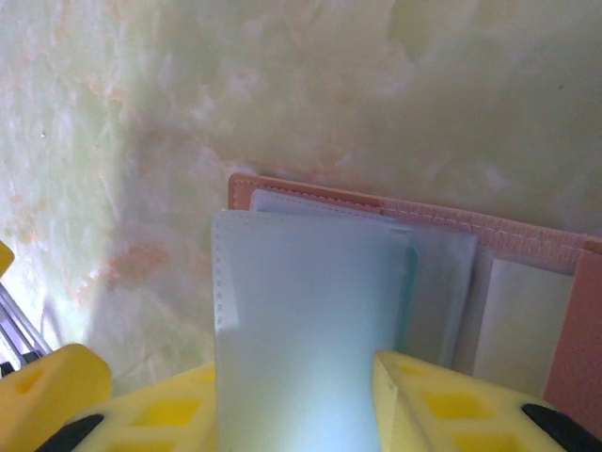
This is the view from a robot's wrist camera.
Q1. How far would I have to move to get from the card holder @ (526, 235) to the spot at (325, 33) in a straight line? Report lengths in meters. A rough figure will do.
A1. 0.08

Q2. Work out which of the spot at (194, 169) and the spot at (294, 429) is closer to the camera.
A2. spot at (294, 429)

Q3. Which object lies further away from the lens, the spot at (325, 33) or the spot at (514, 179)?
A3. spot at (325, 33)

Q4. Work out how far the card holder @ (526, 235) is from the camera's viewpoint. Report lengths in meters. A rough figure will do.
A4. 0.08

Q5. At what distance from the camera does the spot at (513, 366) appear? Report lengths in meters. A rough figure will do.
A5. 0.08

